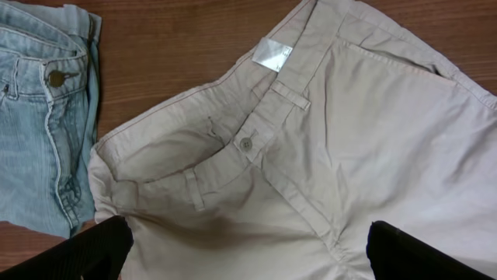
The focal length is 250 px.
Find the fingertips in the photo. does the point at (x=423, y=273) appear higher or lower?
lower
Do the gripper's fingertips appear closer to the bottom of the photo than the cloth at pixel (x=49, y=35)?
yes
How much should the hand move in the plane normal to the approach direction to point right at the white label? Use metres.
right by 0.030 metres, up by 0.028 metres
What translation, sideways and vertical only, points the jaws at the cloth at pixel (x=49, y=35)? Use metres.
left by 0.239 metres, up by 0.054 metres
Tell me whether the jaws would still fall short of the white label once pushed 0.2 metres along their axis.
yes
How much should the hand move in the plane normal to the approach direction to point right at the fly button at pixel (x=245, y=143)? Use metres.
left by 0.005 metres, down by 0.080 metres
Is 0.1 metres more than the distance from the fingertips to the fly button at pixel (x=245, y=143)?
no
